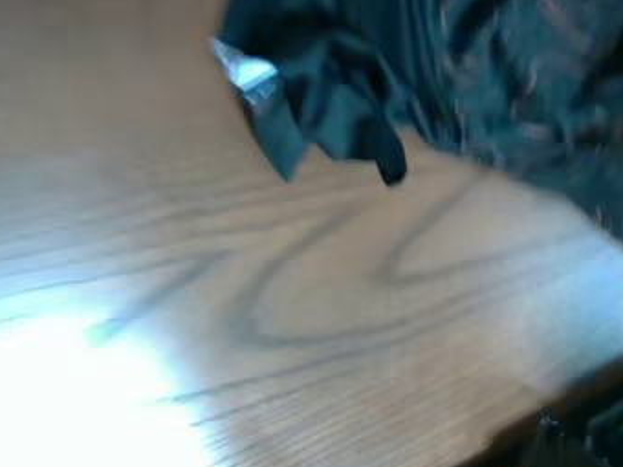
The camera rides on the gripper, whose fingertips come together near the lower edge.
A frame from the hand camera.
(1) how far from the black fabric located at [469, 26] are the gripper tips right now
A rough figure will do. Tell me briefly.
Solution: It measures 13 in.
